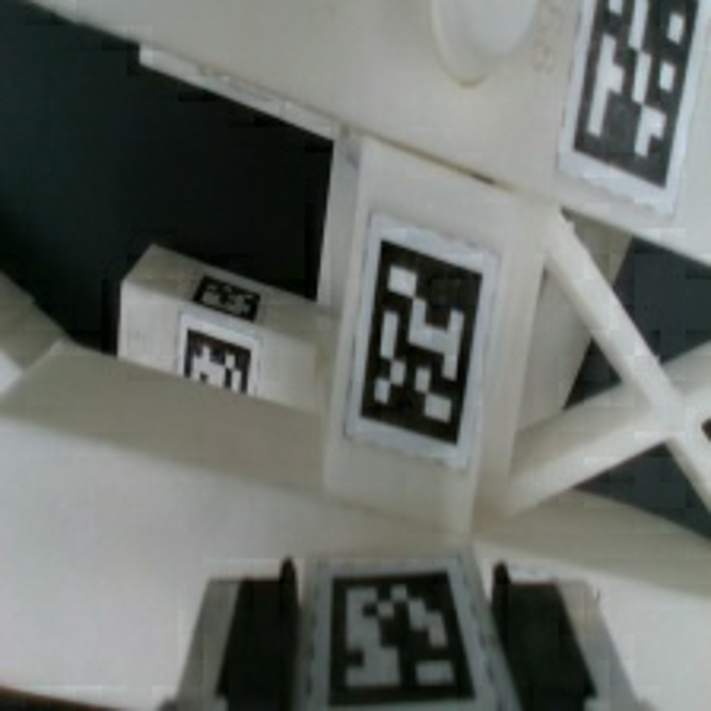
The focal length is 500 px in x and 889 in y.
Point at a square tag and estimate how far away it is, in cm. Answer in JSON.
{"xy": [426, 296], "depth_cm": 9.5}
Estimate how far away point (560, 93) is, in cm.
9.1
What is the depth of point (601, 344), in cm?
11.2
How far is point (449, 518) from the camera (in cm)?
10.2
